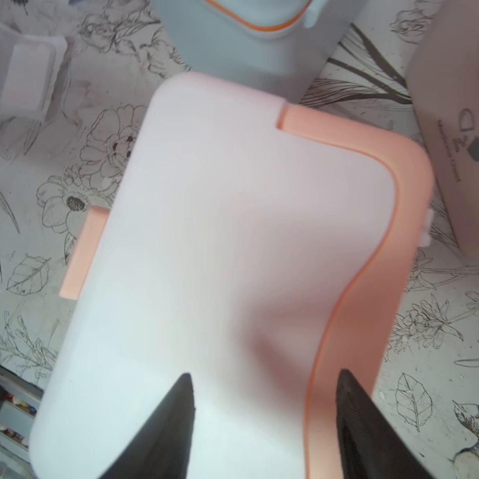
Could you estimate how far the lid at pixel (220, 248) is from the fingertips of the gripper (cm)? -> 6.2
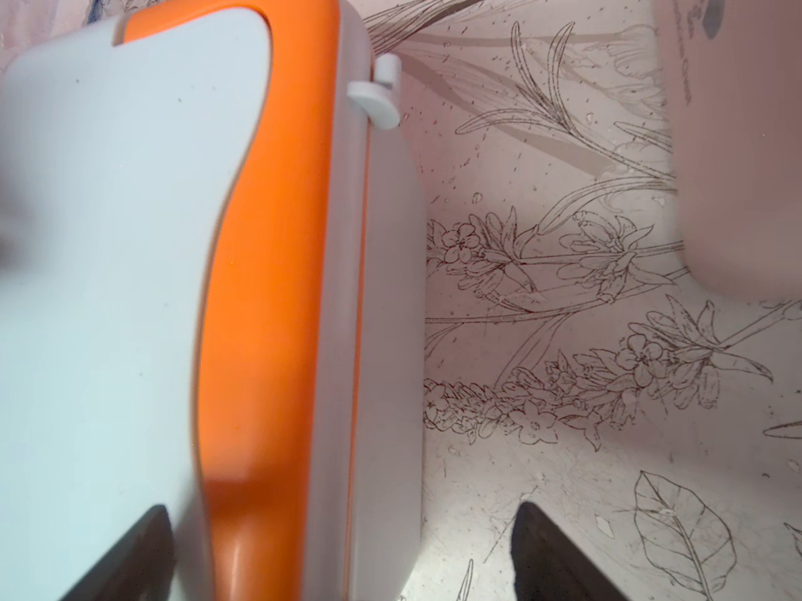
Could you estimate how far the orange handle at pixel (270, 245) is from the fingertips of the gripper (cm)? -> 6.4
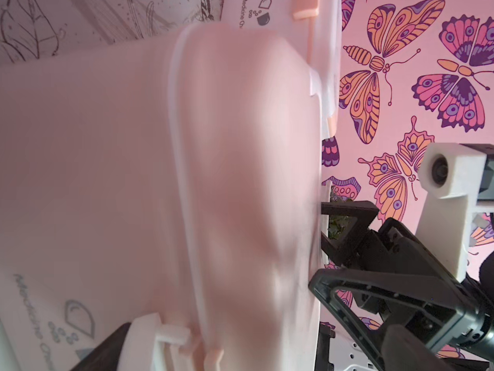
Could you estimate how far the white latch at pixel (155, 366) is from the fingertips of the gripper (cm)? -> 3.7
